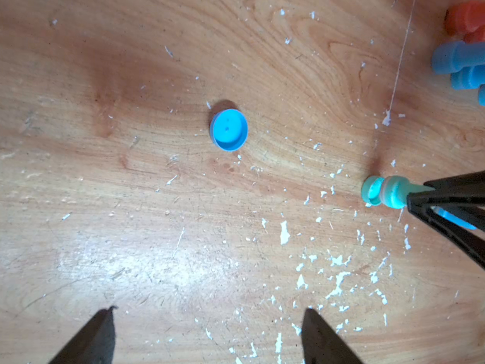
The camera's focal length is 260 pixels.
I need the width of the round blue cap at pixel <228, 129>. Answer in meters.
about 0.027 m
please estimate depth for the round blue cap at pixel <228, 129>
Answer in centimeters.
about 18.1 cm
